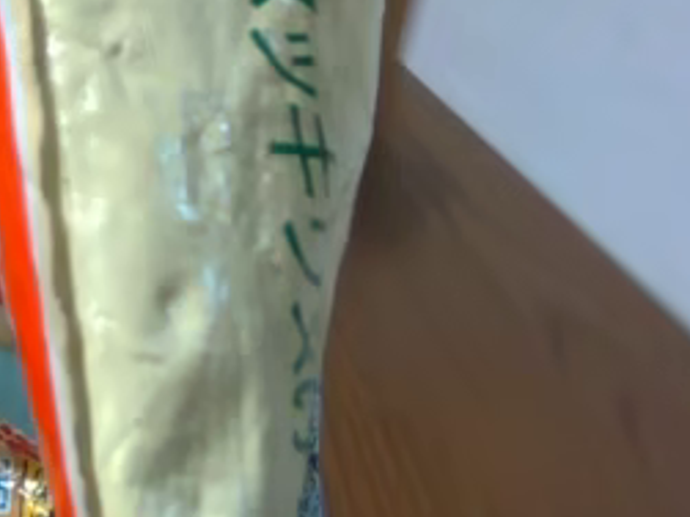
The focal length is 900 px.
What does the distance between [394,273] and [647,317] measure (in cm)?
19.1

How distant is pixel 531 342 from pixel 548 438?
0.337 ft

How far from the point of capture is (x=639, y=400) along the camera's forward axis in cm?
65.9

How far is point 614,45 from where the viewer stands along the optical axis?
815 mm

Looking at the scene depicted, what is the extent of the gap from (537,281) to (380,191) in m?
0.164

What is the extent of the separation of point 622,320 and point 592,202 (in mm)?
144

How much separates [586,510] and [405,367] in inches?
5.46

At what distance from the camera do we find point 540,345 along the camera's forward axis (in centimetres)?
69.1

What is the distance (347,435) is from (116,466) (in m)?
0.500

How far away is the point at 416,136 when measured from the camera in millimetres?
971

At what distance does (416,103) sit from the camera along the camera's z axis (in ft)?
3.476

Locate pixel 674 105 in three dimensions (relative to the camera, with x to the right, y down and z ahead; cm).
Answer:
(24.8, -12.0, 75.9)

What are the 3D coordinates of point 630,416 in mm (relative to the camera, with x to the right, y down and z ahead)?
(179, 101, 642)

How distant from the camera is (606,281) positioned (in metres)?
0.789

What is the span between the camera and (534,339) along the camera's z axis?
0.693 meters

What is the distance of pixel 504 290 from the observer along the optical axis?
744 mm

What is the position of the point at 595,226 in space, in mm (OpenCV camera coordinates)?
(211, -29, 849)

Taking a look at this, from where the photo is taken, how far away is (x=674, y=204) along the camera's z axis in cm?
76.3
